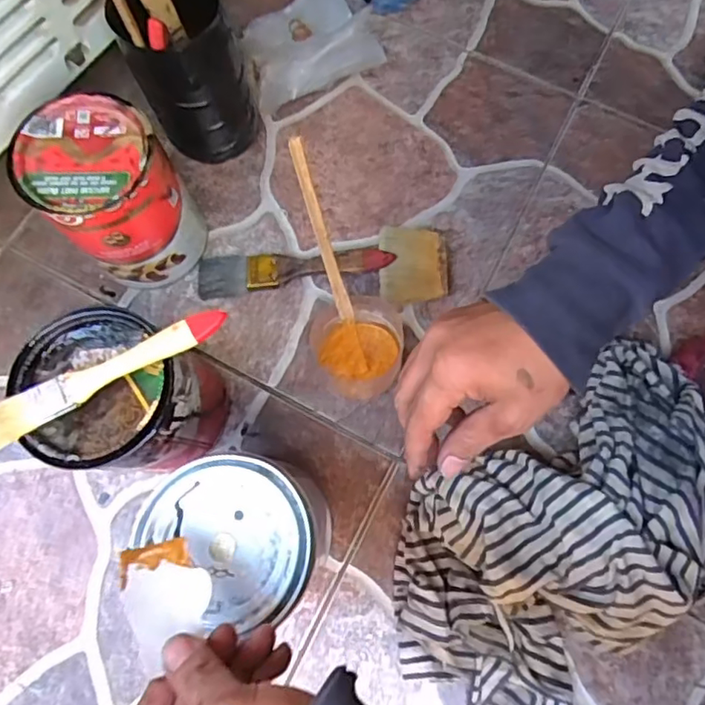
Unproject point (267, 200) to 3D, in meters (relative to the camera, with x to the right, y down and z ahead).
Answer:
(-0.079, -0.144, 0.547)

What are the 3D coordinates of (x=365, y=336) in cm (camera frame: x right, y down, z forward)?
(1.1, -1.4, 48.0)

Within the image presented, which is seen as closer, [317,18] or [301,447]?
[301,447]

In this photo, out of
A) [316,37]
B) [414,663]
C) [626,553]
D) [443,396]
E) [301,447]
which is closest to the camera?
[443,396]

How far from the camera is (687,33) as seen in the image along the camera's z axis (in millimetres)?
592

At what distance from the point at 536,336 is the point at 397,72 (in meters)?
0.398

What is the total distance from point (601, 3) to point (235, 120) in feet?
1.399

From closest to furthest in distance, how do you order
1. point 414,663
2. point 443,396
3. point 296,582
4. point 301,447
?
point 443,396 → point 296,582 → point 414,663 → point 301,447

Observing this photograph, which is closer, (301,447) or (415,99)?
(301,447)

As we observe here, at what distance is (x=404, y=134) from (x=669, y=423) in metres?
0.351

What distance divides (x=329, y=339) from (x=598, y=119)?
35.8 cm

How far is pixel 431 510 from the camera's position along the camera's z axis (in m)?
0.451

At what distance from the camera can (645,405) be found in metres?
0.423

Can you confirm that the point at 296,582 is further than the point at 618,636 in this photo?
No

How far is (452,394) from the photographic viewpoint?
0.308m

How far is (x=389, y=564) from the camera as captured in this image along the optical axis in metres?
0.471

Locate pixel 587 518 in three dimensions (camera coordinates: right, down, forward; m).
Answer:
(0.161, 0.112, 0.404)

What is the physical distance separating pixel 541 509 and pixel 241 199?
0.375 meters

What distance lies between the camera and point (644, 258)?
0.290 m

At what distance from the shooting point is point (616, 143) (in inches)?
21.79

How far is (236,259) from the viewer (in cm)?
52.8

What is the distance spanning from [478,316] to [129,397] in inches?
8.68

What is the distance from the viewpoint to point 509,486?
439mm
